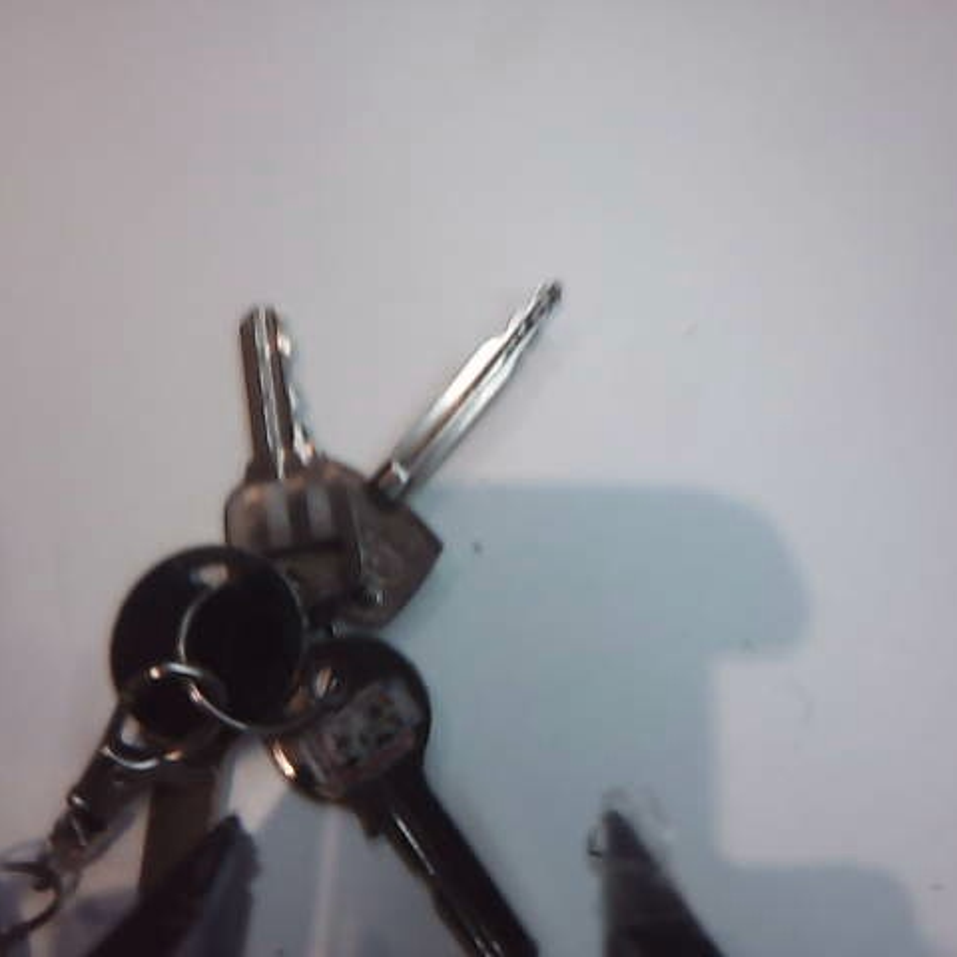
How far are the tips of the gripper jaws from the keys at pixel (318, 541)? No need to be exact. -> approx. 5cm
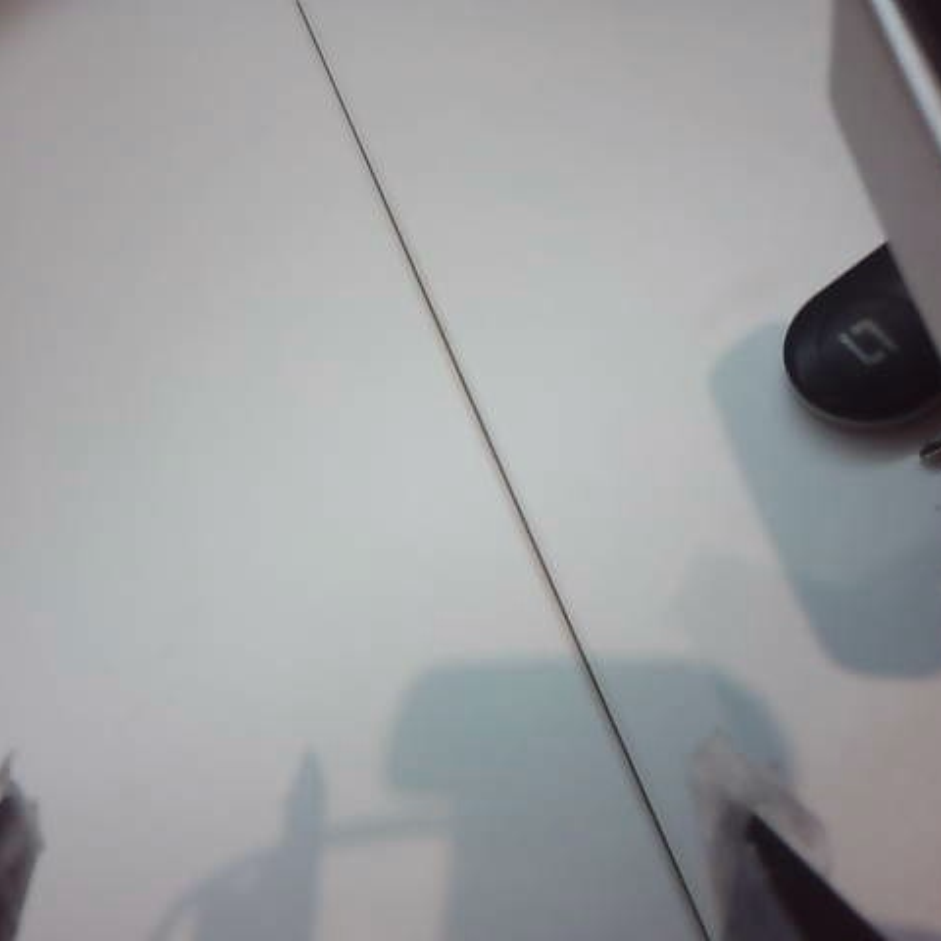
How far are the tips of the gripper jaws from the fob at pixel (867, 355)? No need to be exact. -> approx. 15cm
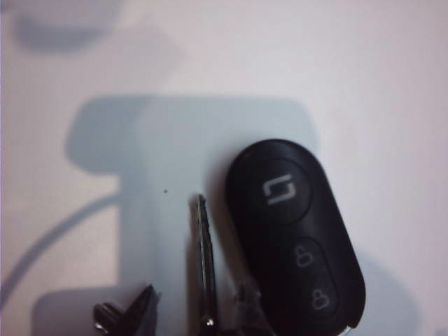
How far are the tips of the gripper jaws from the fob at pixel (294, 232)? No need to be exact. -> approx. 3cm
